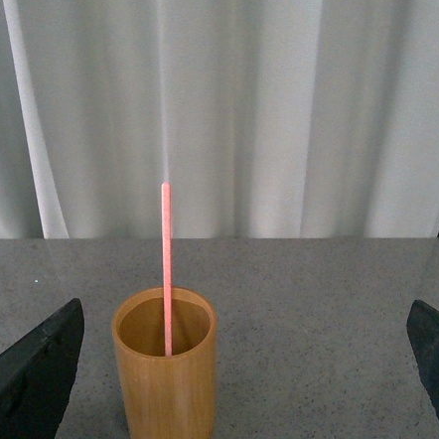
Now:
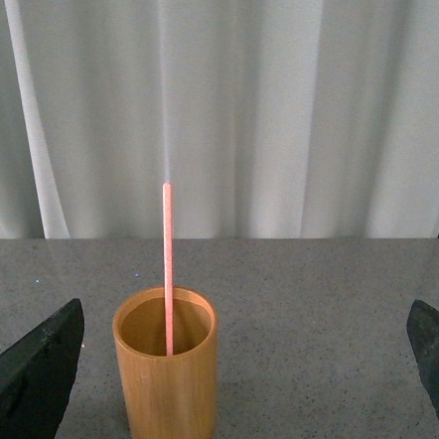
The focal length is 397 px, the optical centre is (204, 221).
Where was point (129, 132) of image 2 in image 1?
[128, 132]
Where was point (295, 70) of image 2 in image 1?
[294, 69]
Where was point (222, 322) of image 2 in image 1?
[222, 322]
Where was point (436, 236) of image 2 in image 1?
[436, 236]
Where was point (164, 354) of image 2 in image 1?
[162, 354]
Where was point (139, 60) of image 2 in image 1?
[138, 59]
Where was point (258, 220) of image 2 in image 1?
[257, 220]
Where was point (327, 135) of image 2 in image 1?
[326, 135]
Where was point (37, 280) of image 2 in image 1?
[36, 280]
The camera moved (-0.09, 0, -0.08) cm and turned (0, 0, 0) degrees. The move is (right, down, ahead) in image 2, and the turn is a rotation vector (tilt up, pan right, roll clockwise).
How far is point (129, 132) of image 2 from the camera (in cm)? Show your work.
Match in image 1: (128, 132)
Lens distortion: small
With the camera's turn undone = (128, 132) rotated by (0, 0, 0) degrees = (128, 132)
Shift in x = 128 − 129 = -1 px, too small to triangulate
Depth ≈ 60.2 cm
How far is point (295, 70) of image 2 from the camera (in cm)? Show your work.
Match in image 1: (294, 69)
Lens distortion: small
With the camera's turn undone = (294, 69) rotated by (0, 0, 0) degrees = (294, 69)
Shift in x = 294 − 295 = -1 px, too small to triangulate
Depth ≈ 51.6 cm
